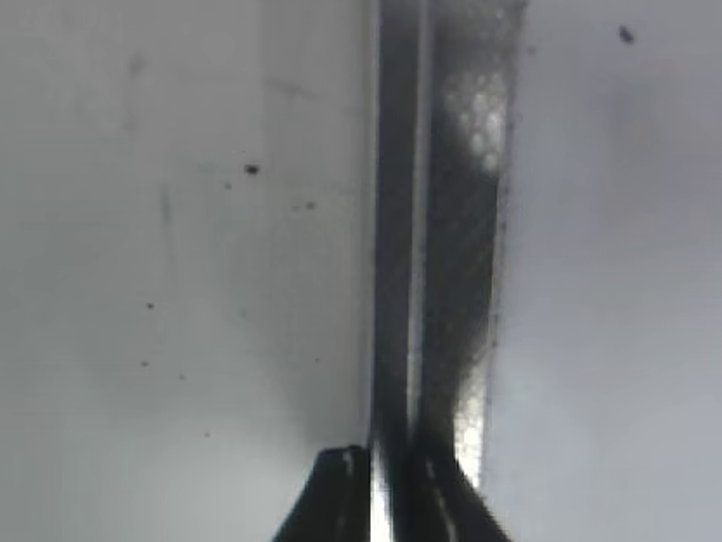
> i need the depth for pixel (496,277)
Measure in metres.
0.113 m.
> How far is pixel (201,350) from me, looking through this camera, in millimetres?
119 mm.
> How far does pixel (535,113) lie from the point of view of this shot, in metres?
0.105 m.
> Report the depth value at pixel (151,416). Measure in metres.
0.123 m.
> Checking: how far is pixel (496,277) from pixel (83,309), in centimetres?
5.6 cm.
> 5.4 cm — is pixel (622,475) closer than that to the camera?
No.
